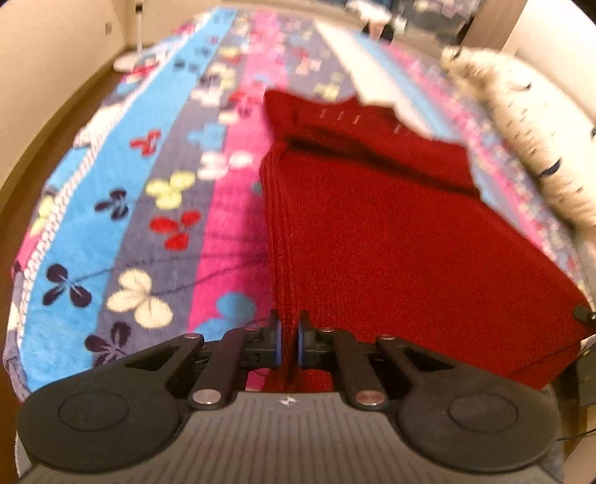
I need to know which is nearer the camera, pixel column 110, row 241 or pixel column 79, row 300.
pixel column 79, row 300
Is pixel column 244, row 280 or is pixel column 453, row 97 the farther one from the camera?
pixel column 453, row 97
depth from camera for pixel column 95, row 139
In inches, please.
14.0
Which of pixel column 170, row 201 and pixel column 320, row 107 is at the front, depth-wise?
pixel column 170, row 201
